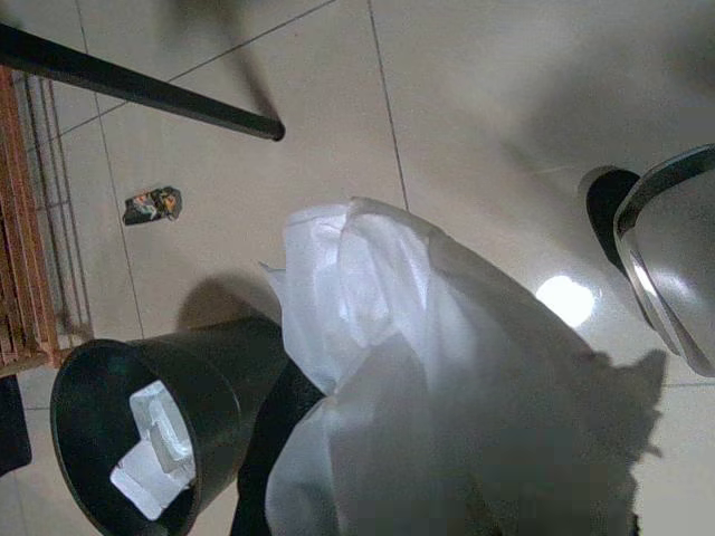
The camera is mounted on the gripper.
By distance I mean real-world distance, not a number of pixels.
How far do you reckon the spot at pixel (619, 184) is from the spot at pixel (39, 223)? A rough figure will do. 1.09 meters
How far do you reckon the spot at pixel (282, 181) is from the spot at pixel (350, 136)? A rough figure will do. 0.13 meters
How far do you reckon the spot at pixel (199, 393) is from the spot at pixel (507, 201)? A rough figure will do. 0.43 meters
